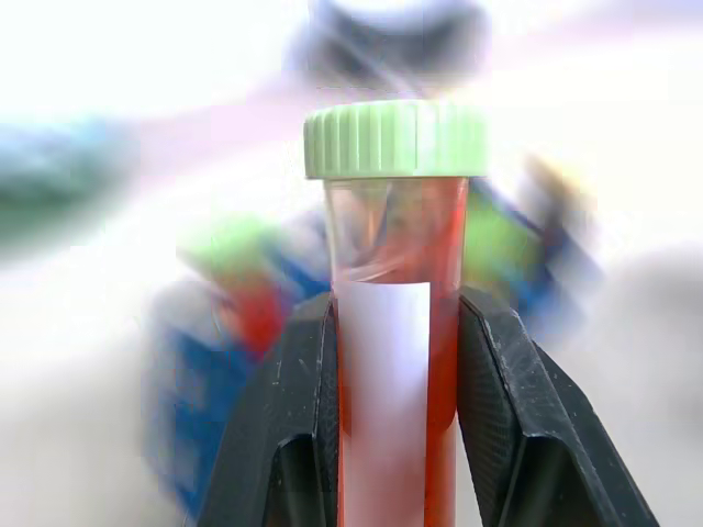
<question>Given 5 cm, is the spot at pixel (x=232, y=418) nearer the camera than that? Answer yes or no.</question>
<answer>No.</answer>
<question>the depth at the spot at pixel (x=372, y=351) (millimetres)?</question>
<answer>77</answer>
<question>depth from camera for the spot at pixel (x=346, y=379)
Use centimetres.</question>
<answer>8.3</answer>
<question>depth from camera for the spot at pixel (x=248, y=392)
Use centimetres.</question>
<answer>6.5</answer>
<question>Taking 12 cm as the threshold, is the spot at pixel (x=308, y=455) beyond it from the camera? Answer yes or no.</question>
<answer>No.</answer>
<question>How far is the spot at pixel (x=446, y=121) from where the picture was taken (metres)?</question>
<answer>0.069</answer>
